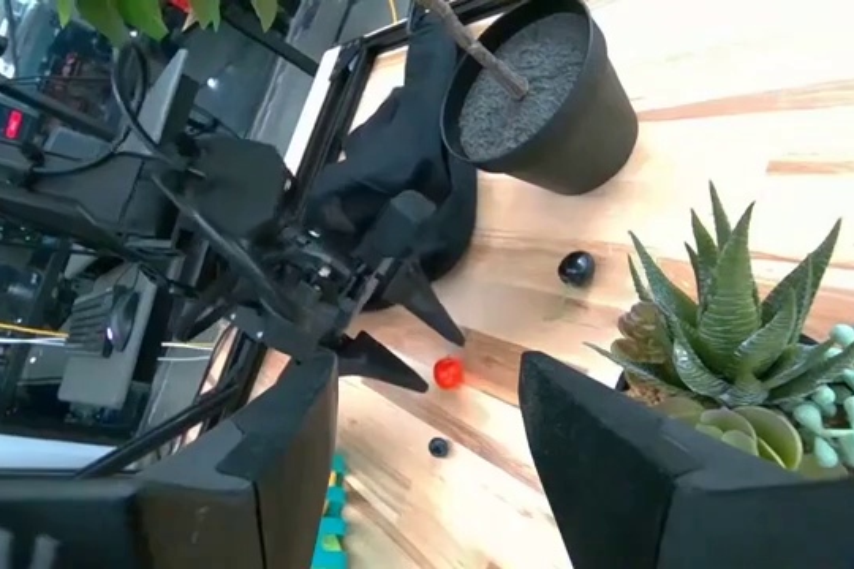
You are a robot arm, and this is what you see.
> Would a gripper moving from the red cherry near (x=448, y=370) to the small dark ball near (x=578, y=261) need to go leftward in the frame? Format: JSON
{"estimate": "no"}
> Panning a tight window horizontally from the red cherry near (x=448, y=370) toward the small dark ball near (x=578, y=261): is that a pan to the right or left? Format: JSON
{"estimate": "right"}
